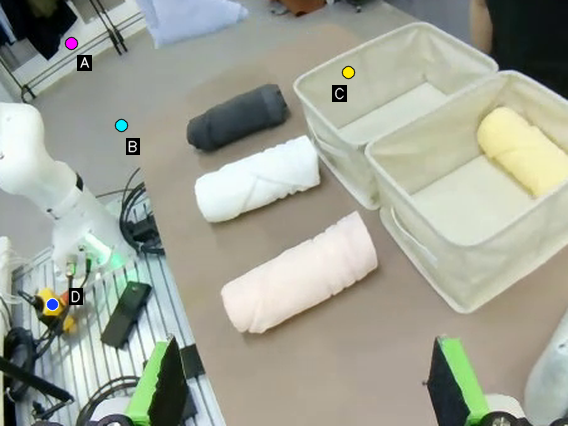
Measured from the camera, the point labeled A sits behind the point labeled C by 3.05 m.
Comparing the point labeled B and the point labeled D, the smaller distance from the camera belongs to the point labeled D.
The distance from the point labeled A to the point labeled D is 3.75 m.
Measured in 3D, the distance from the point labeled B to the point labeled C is 2.48 m.
